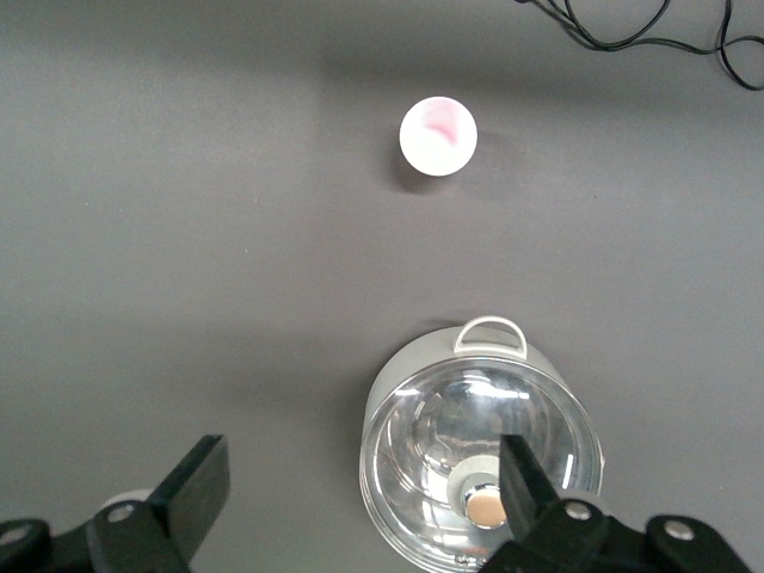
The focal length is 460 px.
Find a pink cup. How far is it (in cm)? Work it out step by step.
Pixel: (437, 136)
Endpoints: (438, 97), (438, 177)
Size in pixels = 177 - 97 = 80 px
Actual size ~ 8.1 cm
Distance = focal length * actual size / size in pixels = 460 * 8.1 / 80 = 46.6 cm
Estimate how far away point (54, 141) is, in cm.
55.7
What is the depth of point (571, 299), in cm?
56.0
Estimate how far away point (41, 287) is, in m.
0.584
